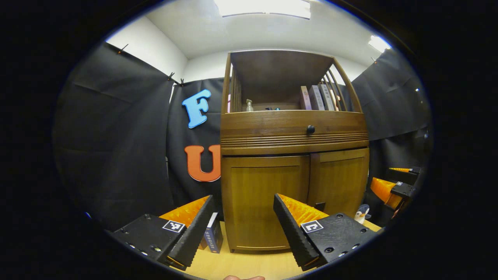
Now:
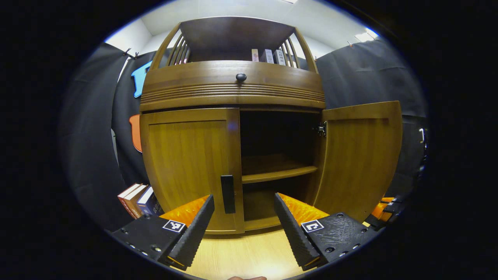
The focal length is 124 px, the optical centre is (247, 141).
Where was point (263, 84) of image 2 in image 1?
[325, 133]
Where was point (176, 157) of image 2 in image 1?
[255, 194]
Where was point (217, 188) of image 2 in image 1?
hidden
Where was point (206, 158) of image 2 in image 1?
hidden
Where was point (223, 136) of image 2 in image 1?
[296, 178]
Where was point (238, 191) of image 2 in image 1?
hidden
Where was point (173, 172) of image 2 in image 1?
[249, 205]
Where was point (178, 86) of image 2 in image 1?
[257, 136]
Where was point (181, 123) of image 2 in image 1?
[263, 168]
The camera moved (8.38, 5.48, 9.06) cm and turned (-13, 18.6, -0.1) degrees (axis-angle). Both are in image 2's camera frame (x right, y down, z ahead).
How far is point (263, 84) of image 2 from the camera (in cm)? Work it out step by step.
Same point in image 1: (325, 133)
Lens distortion: too large to triangulate
Estimated depth: about 28.2 cm
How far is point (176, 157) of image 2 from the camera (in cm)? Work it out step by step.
Same point in image 1: (255, 194)
Lens distortion: too large to triangulate
Estimated depth: about 27.1 cm
